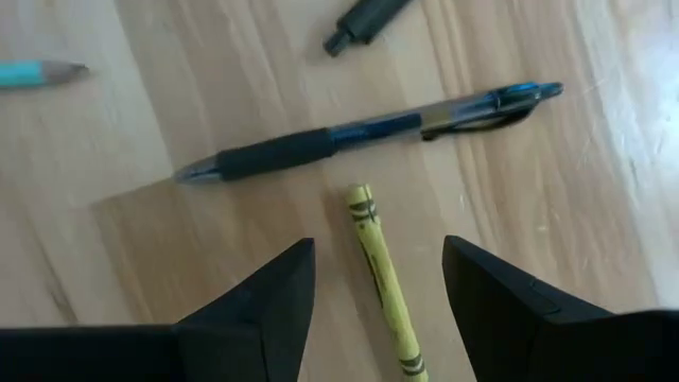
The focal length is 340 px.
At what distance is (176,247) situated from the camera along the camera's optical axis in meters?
0.125

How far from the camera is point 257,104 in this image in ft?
0.412

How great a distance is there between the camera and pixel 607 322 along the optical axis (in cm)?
4.6

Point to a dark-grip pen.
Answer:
(361,135)

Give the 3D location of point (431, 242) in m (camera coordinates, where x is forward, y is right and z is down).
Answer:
(0.132, 0.032, 0.019)

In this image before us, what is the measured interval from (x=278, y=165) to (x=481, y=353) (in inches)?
3.29

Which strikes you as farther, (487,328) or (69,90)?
(69,90)

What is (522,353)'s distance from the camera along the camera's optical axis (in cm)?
6.5

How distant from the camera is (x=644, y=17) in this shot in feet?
0.442

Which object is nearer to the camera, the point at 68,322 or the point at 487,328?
the point at 487,328

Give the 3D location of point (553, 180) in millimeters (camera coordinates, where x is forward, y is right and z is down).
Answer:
(135, 81, -4)

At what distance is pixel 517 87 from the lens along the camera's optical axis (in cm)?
12.7

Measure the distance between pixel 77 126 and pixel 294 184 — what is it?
7.9 cm

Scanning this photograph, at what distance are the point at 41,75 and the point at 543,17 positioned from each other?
18.3 centimetres

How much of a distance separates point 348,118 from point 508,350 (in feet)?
0.294

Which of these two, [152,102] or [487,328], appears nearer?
[487,328]

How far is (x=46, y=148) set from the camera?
0.121 m

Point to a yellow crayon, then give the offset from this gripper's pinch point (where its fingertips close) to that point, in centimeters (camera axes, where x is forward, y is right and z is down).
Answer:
(384, 285), offset (1.6, 0.3, 1.5)

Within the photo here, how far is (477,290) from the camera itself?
0.081m
